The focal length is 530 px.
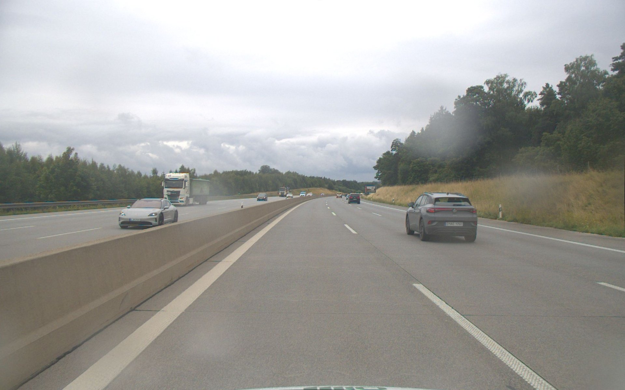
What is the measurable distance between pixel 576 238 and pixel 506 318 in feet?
49.1

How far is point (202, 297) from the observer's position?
7601mm

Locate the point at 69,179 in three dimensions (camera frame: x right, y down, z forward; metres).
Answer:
(-27.36, -1.25, 58.03)

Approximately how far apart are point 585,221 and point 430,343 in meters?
24.6

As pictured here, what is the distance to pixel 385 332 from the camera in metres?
5.79

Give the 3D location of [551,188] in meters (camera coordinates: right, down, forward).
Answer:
(18.69, -0.25, 41.92)

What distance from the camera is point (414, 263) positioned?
1173cm

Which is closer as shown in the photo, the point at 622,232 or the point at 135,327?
the point at 135,327

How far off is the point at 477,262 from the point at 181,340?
8308 mm

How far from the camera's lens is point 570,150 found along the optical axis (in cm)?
5431

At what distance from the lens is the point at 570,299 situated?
25.8 ft

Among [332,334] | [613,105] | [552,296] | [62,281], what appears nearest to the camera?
[62,281]

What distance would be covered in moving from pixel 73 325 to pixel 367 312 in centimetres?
347

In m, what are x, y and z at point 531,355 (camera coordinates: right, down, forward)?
(2.06, 1.51, 5.08)

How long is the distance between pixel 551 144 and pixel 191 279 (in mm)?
66570

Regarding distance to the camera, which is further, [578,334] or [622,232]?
[622,232]

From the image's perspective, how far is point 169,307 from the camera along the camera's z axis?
6964 millimetres

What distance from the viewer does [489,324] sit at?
20.5ft

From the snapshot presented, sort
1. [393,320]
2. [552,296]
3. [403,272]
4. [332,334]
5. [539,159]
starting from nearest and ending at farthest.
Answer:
[332,334] → [393,320] → [552,296] → [403,272] → [539,159]

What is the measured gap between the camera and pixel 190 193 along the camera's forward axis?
64.5 metres

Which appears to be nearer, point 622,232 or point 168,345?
point 168,345

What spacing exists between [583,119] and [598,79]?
87.2 feet

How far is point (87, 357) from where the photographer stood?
4.86 m
